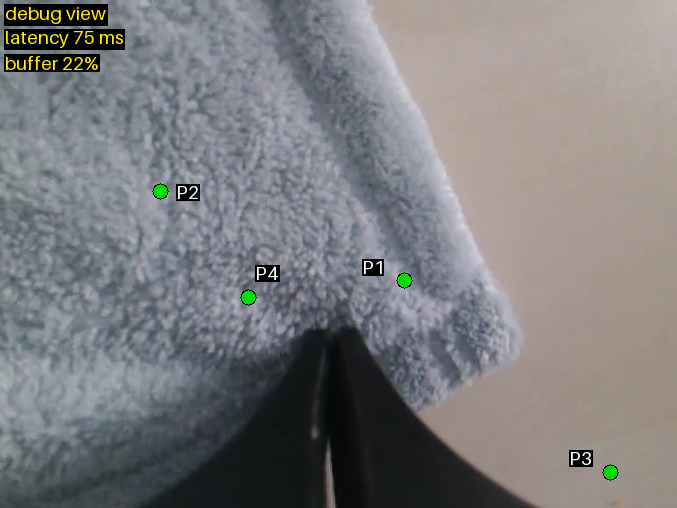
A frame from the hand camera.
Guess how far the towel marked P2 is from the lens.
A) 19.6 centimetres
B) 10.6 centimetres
B) 10.6 centimetres
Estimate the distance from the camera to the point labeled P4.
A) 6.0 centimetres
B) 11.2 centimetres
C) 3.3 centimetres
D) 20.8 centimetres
B) 11.2 centimetres
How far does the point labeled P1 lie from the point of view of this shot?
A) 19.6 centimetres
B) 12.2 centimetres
B) 12.2 centimetres
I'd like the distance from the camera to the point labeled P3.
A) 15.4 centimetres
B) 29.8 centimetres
A) 15.4 centimetres
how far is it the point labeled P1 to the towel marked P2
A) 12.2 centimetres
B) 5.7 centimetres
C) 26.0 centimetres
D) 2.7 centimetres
B) 5.7 centimetres
